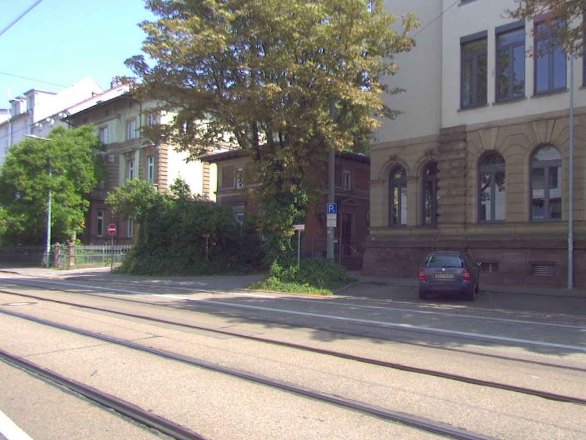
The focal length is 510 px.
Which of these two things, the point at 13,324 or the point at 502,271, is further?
the point at 502,271

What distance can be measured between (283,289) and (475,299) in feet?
22.7

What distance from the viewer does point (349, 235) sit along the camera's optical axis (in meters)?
33.1

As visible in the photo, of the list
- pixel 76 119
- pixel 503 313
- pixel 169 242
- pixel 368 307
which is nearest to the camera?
pixel 503 313

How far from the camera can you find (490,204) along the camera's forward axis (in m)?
21.5

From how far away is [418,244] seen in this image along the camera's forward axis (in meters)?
22.7

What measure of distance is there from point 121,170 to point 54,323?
1400 inches

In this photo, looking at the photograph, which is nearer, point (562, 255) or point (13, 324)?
point (13, 324)

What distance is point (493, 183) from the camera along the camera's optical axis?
20.0m

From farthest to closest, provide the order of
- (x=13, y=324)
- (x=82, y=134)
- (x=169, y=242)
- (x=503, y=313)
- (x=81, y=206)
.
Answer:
1. (x=81, y=206)
2. (x=82, y=134)
3. (x=169, y=242)
4. (x=503, y=313)
5. (x=13, y=324)

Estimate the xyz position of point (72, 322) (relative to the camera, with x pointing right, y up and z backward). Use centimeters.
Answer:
(-404, -186, -1001)

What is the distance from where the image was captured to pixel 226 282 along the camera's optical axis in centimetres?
2243

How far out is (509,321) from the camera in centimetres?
985

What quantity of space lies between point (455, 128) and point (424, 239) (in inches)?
198

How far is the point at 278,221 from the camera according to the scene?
19392 millimetres

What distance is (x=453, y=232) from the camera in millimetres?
20676

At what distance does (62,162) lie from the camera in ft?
125

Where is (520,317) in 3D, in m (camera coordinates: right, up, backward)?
(5.04, -2.10, -10.65)

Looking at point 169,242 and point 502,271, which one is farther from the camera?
point 169,242

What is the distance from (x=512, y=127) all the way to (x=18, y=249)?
39014mm

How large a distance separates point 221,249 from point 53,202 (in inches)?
635

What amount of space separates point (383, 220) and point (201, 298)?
487 inches

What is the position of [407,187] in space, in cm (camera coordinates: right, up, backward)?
(543, 151, -2359)
